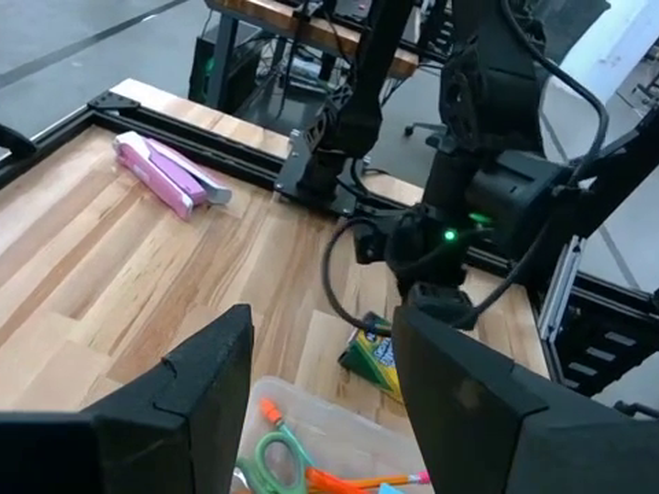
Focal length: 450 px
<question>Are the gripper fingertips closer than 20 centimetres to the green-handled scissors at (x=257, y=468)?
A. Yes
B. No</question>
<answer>B</answer>
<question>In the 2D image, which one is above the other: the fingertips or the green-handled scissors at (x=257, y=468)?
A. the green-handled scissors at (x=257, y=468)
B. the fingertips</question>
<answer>B</answer>
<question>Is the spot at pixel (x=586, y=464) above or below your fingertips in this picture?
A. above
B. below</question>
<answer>B</answer>
